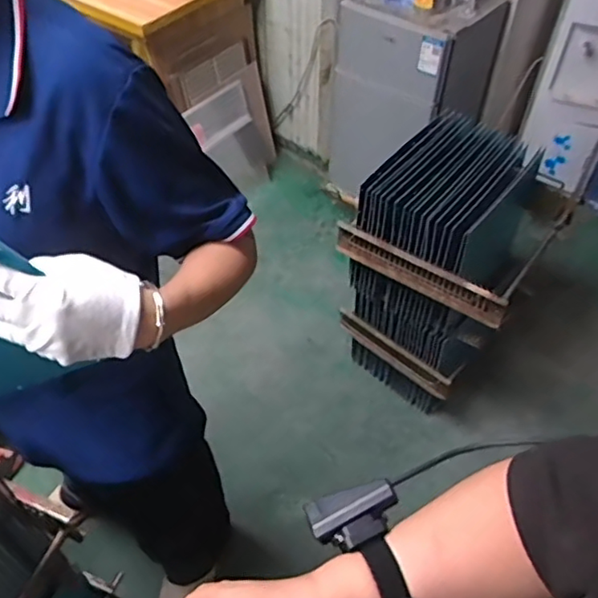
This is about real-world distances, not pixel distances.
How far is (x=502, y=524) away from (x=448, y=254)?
88.7cm

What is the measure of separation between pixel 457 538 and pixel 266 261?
166.4 centimetres

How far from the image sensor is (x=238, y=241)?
24.20 inches

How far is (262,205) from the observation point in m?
2.150

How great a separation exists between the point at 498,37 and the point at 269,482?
1664 millimetres

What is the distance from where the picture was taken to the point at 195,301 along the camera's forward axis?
0.527m

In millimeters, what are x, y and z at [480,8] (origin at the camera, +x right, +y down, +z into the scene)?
(565, -904, 1836)

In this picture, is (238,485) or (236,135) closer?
(238,485)

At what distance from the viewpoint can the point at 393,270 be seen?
4.332 ft

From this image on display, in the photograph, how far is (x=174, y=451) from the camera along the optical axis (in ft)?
3.062

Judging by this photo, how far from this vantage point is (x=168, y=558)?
4.140 feet

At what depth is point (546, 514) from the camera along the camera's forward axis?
0.374m

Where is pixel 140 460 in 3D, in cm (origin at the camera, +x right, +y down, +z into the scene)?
(-22.7, 23.2, 84.4)

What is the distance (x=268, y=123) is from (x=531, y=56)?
101.0cm

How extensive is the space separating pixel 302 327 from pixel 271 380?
197 mm

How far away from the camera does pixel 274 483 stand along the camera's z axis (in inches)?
57.84

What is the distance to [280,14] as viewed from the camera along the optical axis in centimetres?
204.3

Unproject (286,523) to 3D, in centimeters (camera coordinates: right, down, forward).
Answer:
(-2.9, 54.7, 143.1)

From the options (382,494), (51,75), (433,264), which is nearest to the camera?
(382,494)

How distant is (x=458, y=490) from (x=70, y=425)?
506 mm

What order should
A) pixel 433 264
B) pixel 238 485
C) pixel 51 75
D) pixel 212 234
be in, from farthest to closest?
pixel 238 485 → pixel 433 264 → pixel 212 234 → pixel 51 75

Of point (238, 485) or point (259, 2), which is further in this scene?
point (259, 2)

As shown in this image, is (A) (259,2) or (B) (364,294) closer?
(B) (364,294)
